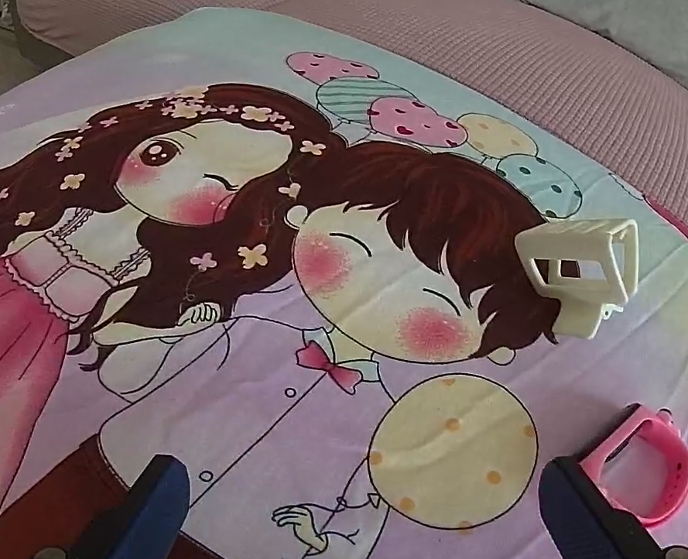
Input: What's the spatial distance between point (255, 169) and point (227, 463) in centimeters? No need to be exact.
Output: 14
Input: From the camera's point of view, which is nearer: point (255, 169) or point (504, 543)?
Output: point (504, 543)
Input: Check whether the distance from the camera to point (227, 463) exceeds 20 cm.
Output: no
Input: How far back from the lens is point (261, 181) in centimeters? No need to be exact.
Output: 23
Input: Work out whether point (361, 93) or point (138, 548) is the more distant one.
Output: point (361, 93)
